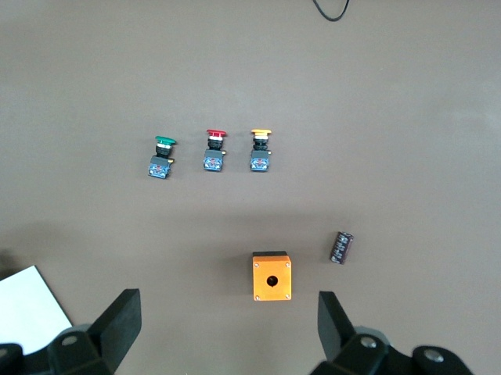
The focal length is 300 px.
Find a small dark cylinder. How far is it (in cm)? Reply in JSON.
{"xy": [340, 247], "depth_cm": 61.2}
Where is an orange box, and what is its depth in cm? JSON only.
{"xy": [272, 275], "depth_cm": 57.6}
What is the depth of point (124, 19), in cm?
57.6
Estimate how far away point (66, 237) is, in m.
0.622
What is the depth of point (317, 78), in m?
0.597
